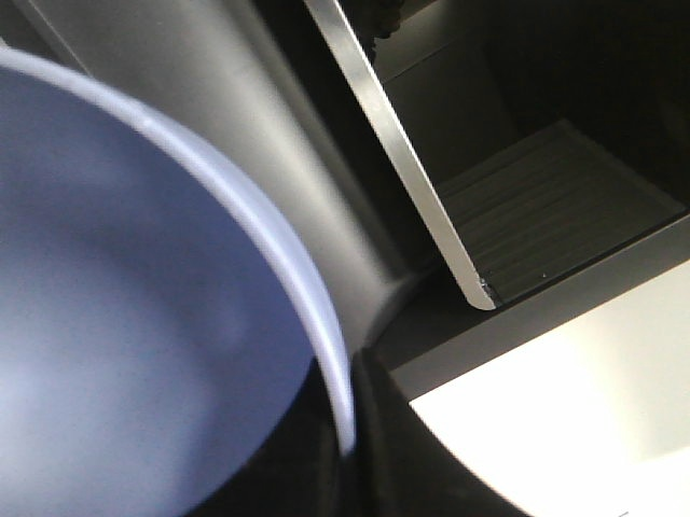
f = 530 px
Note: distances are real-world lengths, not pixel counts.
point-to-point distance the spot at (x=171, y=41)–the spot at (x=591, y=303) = 28.9 cm
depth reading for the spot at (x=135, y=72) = 25.8 cm
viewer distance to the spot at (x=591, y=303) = 33.9 cm
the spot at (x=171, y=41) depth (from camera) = 26.4 cm
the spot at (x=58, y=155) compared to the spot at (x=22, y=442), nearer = The spot at (x=58, y=155)
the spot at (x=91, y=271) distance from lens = 14.9 cm
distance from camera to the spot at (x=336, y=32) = 24.9 cm
